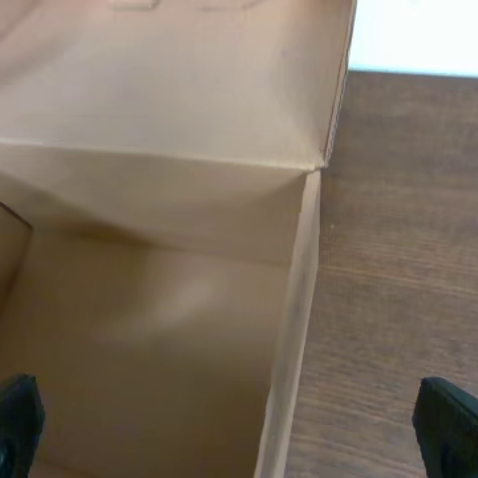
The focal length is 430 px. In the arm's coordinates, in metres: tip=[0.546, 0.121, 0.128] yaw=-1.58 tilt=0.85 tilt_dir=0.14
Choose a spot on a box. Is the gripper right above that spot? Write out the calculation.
Box: pixel (76, 250)
Where the gripper would land: (275, 413)
Offset right in the image ≈ -0.124 m
Offset up in the image ≈ 0.096 m
Image right, in the arm's axes = (cos(yaw), sin(yaw)) = (cos(-1.58), sin(-1.58)) = (-0.009, -1.000)
Image up, in the arm's axes = (-sin(yaw), cos(yaw)) = (1.000, -0.009)
Move = offset right × image right + offset up × image up = -0.124 × (-0.009, -1.000) + 0.096 × (1.000, -0.009) = (0.097, 0.123) m
New position = tip + move = (0.546, 0.121) + (0.097, 0.123) = (0.643, 0.244) m
Distance to move = √(0.097² + 0.123²) = 0.157 m
Lined up (within 0.02 m)? 0.157 ≥ 0.02, so no
